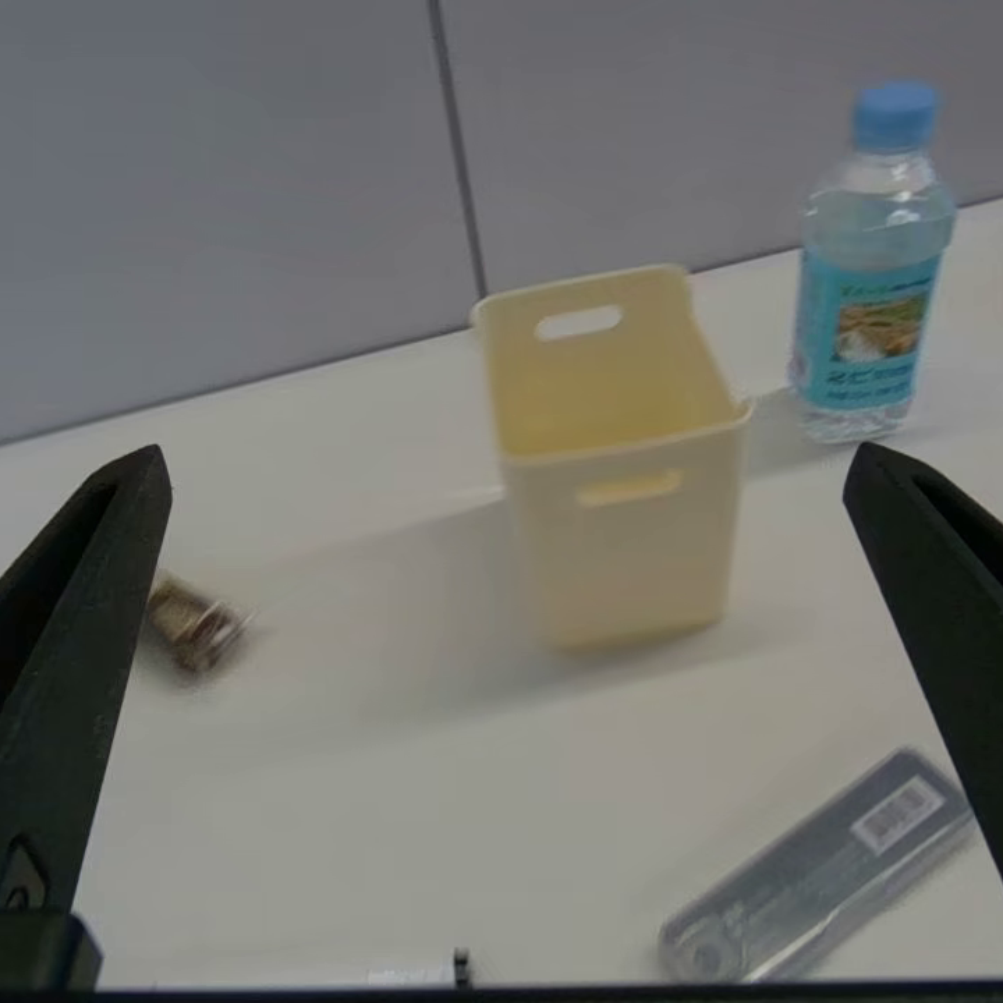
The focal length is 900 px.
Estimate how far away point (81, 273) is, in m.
0.551
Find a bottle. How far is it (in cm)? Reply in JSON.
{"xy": [881, 211], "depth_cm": 39.3}
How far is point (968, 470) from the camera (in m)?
0.455
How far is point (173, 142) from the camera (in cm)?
50.7
